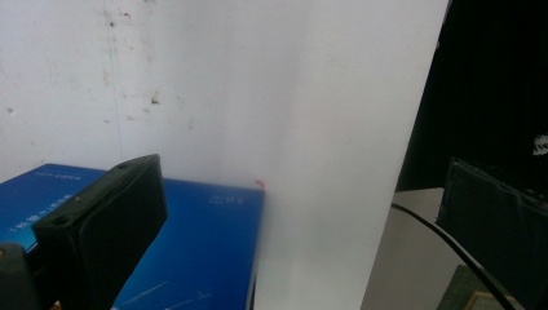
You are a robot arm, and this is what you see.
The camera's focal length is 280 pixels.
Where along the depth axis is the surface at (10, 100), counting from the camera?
0.283 m.
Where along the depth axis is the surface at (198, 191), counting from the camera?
0.289 m.
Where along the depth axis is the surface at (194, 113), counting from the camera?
0.280 m.
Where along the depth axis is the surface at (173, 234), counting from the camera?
0.230 m.
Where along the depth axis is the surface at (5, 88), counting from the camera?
0.279 m.
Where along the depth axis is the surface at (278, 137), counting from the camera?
0.286 m.
